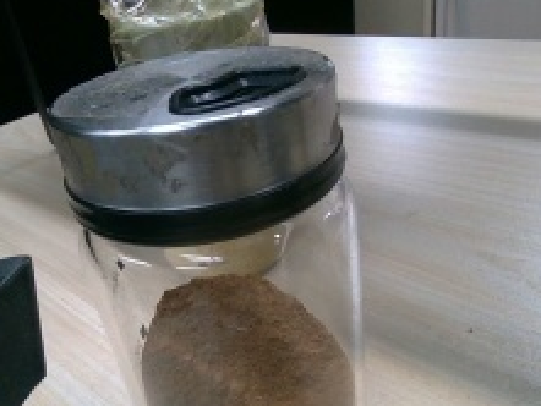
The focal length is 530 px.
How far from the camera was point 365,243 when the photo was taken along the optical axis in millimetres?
241

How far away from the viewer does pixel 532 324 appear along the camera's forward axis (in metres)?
0.184

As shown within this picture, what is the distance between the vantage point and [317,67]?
0.097 meters

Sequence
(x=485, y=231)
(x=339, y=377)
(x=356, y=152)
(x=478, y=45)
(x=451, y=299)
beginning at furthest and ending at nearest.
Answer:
1. (x=478, y=45)
2. (x=356, y=152)
3. (x=485, y=231)
4. (x=451, y=299)
5. (x=339, y=377)

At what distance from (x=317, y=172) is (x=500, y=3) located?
5.675 feet

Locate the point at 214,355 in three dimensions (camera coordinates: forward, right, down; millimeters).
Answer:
(101, -11, 30)

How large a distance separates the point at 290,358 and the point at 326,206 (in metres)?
0.032

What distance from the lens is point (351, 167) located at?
0.312 meters

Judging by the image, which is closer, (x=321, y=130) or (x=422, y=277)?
(x=321, y=130)

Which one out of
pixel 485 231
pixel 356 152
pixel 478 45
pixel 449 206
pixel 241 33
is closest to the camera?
pixel 241 33

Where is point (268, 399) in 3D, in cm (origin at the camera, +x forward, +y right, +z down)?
(10.8, -0.1, 4.1)

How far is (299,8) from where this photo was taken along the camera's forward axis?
1.404 m

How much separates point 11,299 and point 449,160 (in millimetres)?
266

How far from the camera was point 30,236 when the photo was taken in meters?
0.289

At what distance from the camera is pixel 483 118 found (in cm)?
35.0

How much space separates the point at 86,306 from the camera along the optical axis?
22.4 cm

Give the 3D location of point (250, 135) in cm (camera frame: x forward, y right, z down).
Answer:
(8.3, -0.3, -1.0)

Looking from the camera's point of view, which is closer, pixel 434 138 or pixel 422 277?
pixel 422 277

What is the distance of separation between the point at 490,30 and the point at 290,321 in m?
1.757

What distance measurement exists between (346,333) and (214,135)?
5.9 cm

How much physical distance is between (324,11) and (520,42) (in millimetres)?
1025

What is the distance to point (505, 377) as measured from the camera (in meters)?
0.165

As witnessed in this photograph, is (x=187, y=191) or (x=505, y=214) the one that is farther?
(x=505, y=214)
